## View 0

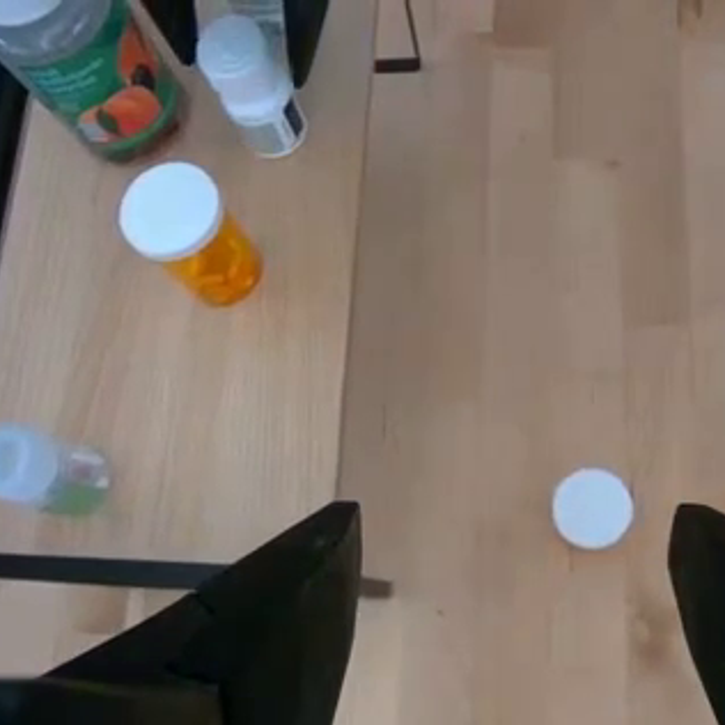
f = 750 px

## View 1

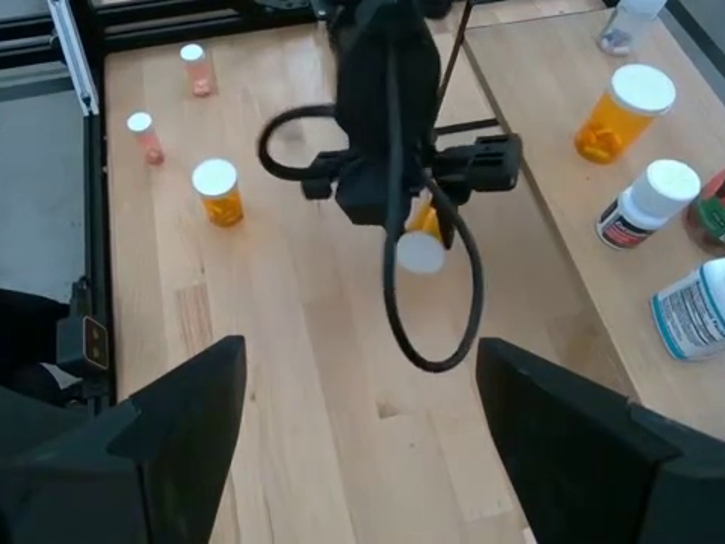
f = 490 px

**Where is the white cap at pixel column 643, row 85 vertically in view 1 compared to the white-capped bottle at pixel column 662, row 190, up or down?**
up

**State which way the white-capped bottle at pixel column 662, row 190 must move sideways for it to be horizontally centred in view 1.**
left

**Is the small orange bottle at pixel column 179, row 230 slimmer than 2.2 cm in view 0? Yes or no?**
No

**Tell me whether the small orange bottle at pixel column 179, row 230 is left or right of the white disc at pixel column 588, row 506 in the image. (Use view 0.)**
left

